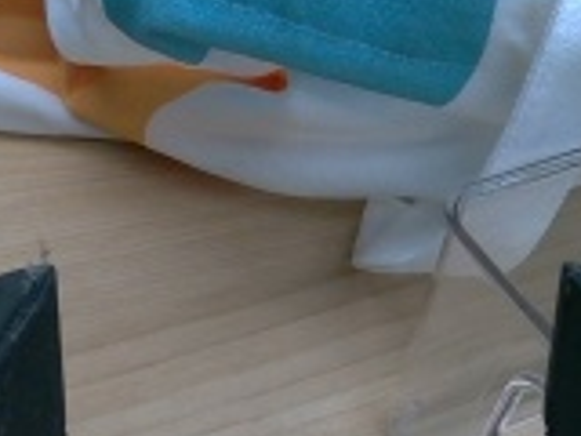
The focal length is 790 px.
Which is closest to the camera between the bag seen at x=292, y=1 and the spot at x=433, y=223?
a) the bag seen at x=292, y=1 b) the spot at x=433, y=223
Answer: a
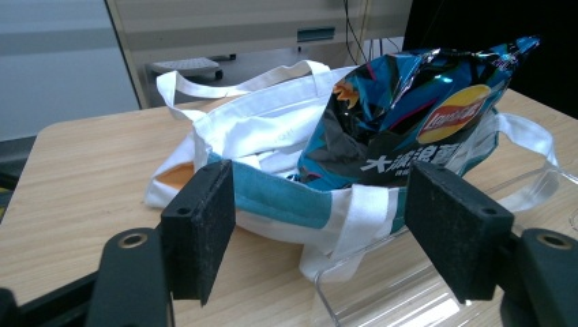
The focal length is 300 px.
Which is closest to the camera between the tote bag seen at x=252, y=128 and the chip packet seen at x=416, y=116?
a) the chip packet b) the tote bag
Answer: a
